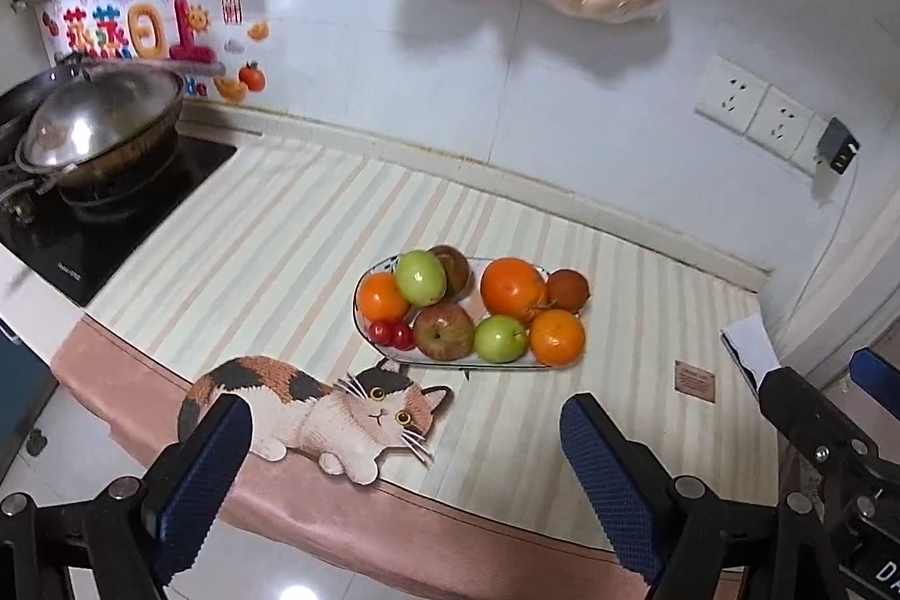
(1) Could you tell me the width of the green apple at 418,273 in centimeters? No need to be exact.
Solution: Something like 5cm.
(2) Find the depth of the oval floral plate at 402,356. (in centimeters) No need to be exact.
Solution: Its depth is about 47cm.
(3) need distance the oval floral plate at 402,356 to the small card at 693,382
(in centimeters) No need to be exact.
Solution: It comes to 40cm.
